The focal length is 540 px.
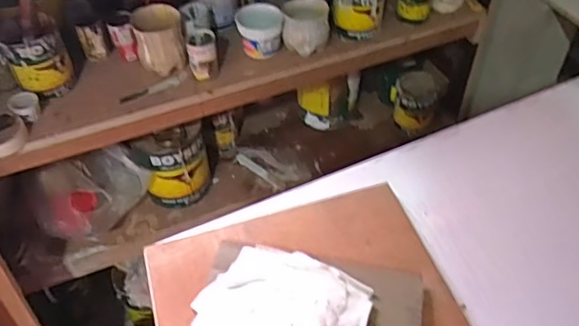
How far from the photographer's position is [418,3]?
3.732 ft

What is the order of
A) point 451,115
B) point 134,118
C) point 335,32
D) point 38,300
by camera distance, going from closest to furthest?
point 134,118 → point 335,32 → point 38,300 → point 451,115

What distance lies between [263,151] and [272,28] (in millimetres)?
433

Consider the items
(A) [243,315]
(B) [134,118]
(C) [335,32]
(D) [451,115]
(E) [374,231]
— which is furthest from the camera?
(D) [451,115]

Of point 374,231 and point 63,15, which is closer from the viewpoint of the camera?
point 374,231

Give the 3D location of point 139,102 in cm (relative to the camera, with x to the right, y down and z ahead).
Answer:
(-28.8, -11.5, 103.7)

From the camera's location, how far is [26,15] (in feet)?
3.288

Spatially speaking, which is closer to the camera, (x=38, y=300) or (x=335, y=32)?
(x=335, y=32)

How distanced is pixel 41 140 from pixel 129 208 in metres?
0.340

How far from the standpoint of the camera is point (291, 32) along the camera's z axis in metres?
1.075

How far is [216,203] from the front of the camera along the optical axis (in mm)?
1319

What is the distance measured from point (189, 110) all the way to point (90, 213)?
37.0 cm

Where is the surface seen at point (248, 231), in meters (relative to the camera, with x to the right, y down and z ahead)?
(-0.048, 0.081, 0.644)

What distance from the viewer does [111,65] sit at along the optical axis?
109.7 cm

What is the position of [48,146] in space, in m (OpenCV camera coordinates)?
(-0.435, -0.030, 0.979)

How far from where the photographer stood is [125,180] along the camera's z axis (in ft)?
4.181

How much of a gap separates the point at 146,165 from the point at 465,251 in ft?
2.452

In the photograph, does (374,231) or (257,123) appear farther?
(257,123)

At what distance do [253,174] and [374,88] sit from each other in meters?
0.449

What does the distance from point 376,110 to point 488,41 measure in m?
0.366

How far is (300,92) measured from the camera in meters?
1.458

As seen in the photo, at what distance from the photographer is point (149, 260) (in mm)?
629

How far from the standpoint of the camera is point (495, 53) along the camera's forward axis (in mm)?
1281
